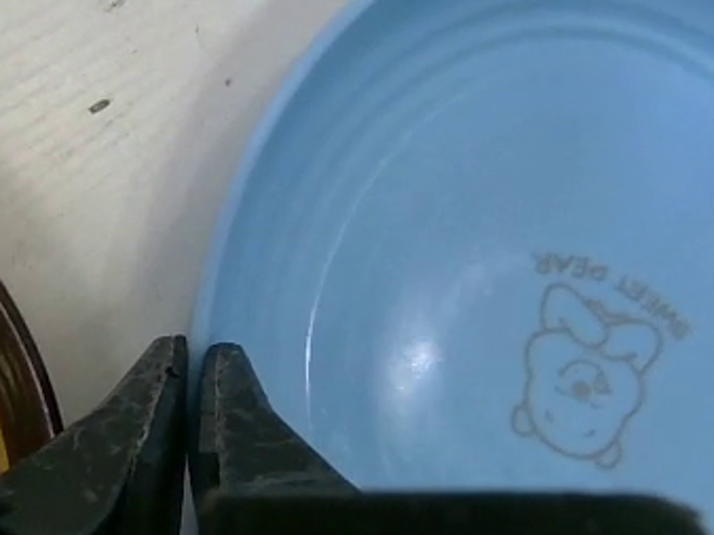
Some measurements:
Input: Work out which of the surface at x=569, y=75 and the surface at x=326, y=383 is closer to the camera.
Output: surface at x=326, y=383
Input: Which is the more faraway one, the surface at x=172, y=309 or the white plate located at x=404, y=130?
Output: No white plate in this image
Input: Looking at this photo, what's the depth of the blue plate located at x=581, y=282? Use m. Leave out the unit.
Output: 0.195
